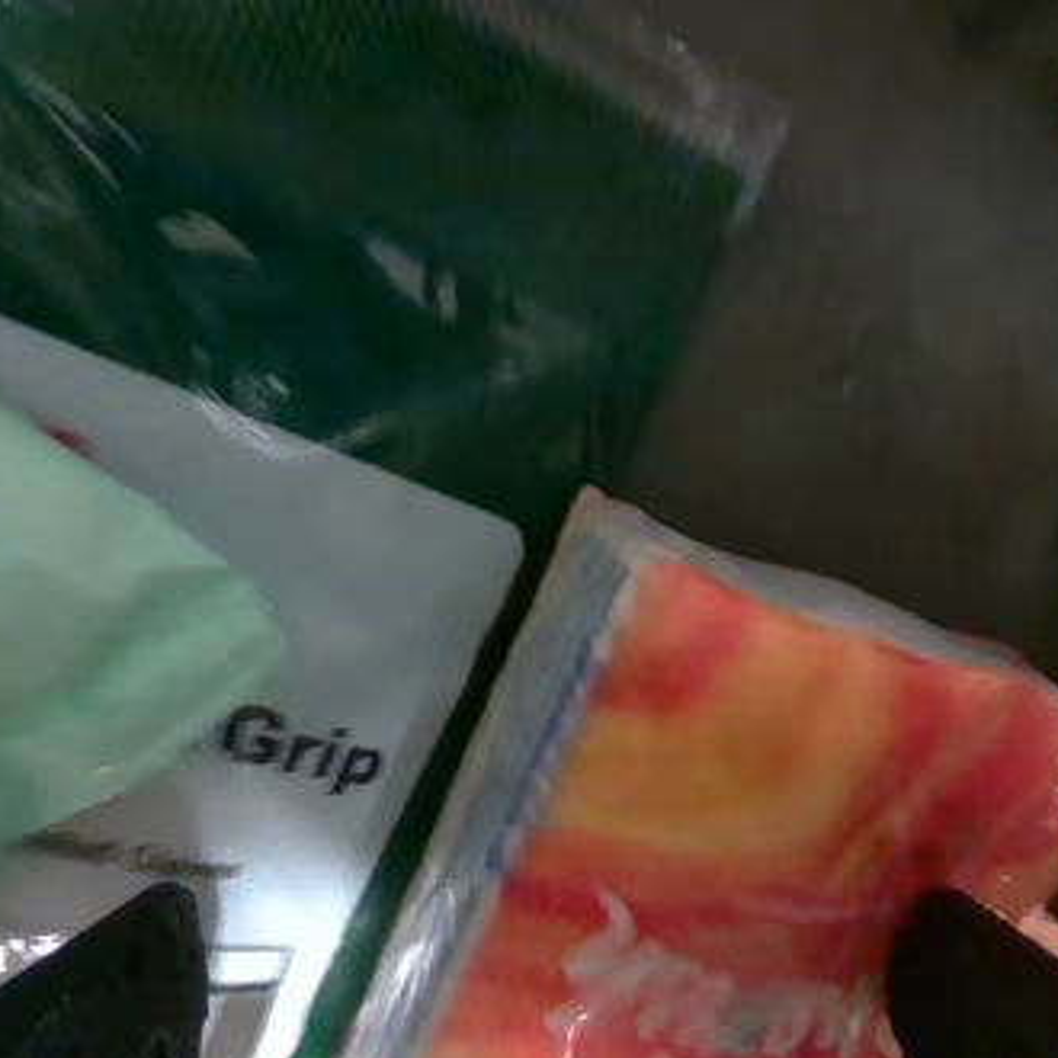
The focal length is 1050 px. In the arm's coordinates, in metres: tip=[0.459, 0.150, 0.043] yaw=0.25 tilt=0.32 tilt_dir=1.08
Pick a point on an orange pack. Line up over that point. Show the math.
Orange pack: at (761, 758)
Going straight down, the gripper lands at: (532, 946)
Error right in the image ≈ 0.013 m
Error up in the image ≈ 0.023 m
Image right, in the arm's axes = (cos(yaw), sin(yaw)) = (cos(0.25), sin(0.25)) = (0.969, 0.247)
Image up, in the arm's axes = (-sin(yaw), cos(yaw)) = (-0.247, 0.969)
Move = error right × image right + error up × image up = 0.013 × (0.969, 0.247) + 0.023 × (-0.247, 0.969) = (0.007, 0.025) m
Goal = tip + move = (0.459, 0.150) + (0.007, 0.025) = (0.466, 0.175) m
Length of the move = √(0.007² + 0.025²) = 0.026 m
Lined up before moving (within 0.02 m)? 0.026 ≥ 0.02, so no
